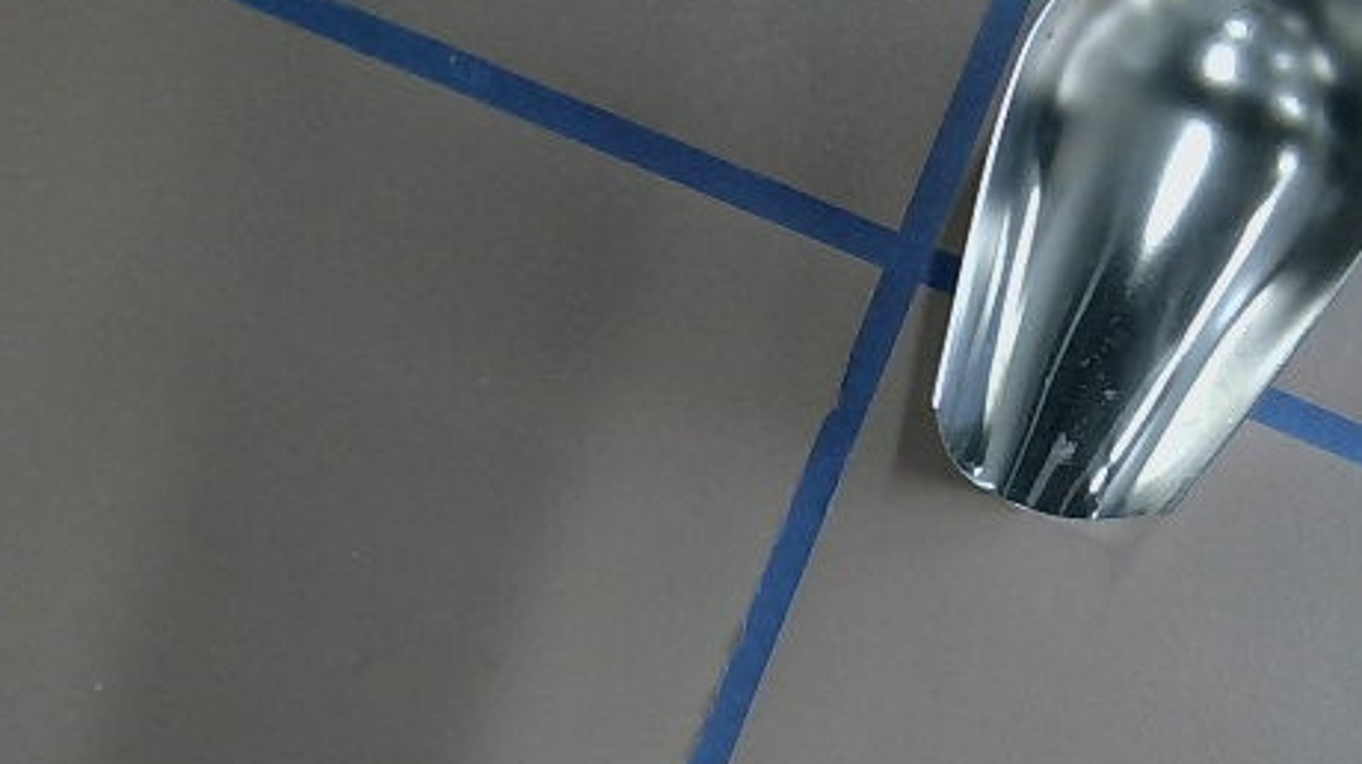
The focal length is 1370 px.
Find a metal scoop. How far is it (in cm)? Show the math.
Location: (1200, 149)
Edge pixels: (1009, 92), (1350, 263)
Size in pixels = √((1350 − 1009)² + (263 − 92)²) = 381 px
Actual size ≈ 9.6 cm
Depth = focal length × actual size / size in pixels = 1370 × 9.6 / 381 = 34.5 cm
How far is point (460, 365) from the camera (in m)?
0.35
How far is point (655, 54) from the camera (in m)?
0.35
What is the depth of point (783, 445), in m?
0.36
